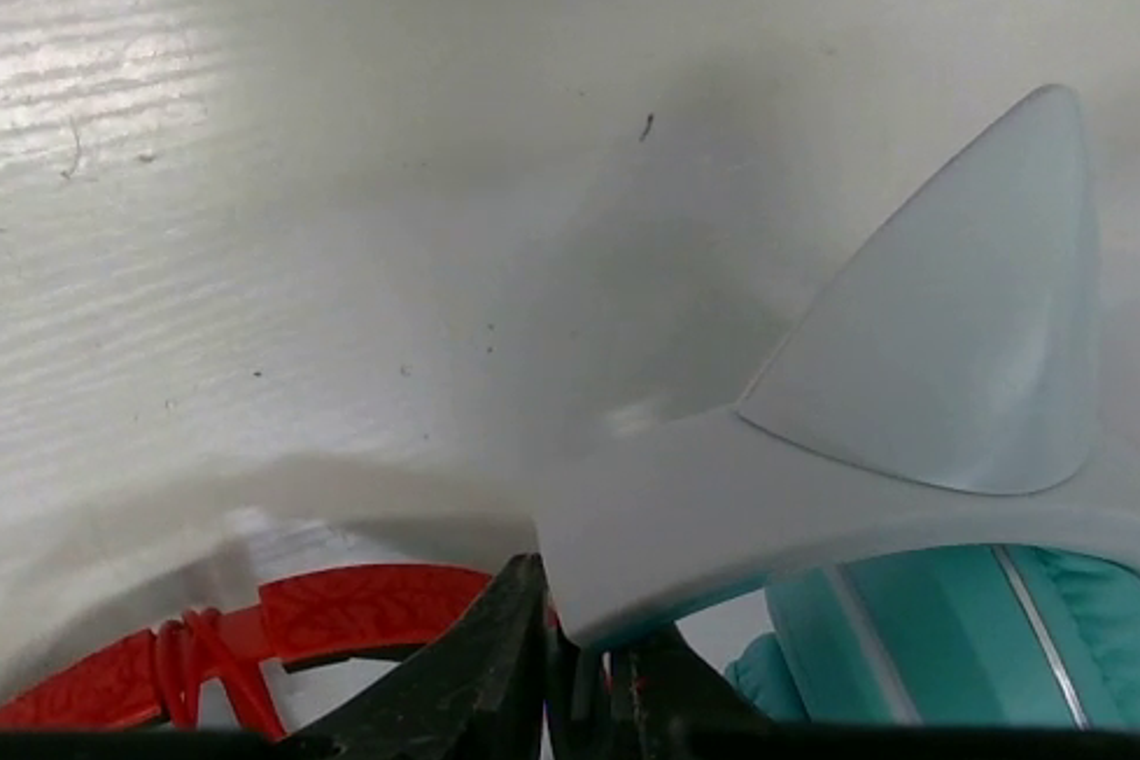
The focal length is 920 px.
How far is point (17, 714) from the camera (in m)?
0.197
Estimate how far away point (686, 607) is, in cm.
10.7
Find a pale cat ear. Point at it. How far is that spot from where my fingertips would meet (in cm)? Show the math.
Where the fingertips would meet: pixel (580, 581), depth ≈ 14.9 cm
Pale cat ear: pixel (936, 367), depth ≈ 10.7 cm
Forward = object depth - fingertip depth = 10.7 - 14.9 = -4.2 cm
Right of the fingertips ≈ 4.3 cm
Down from the fingertips ≈ -3.0 cm
Straight-line distance = √(forward² + right² + down²) = √((-4.2)² + 4.3² + (-3.0)²) = 6.7 cm
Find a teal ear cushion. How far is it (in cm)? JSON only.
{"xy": [940, 621], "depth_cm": 12.9}
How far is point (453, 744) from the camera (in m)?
0.076
